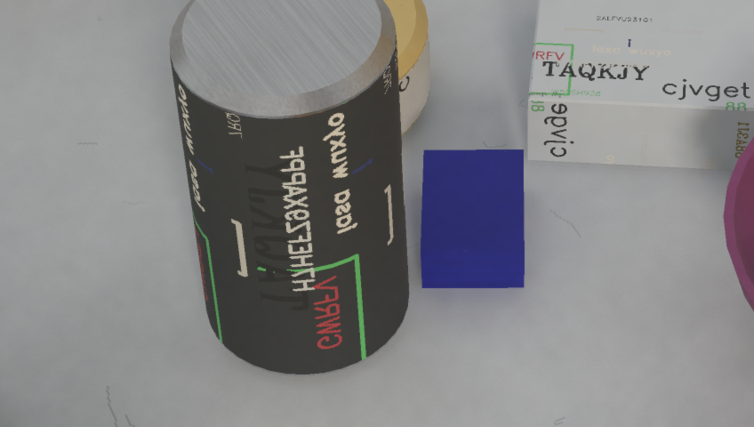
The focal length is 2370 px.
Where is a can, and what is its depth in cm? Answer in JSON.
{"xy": [294, 177], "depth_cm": 68.3}
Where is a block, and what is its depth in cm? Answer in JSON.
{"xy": [472, 219], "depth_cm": 77.1}
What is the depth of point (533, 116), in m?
0.799
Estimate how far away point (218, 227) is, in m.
0.711
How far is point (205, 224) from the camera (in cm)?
71.7
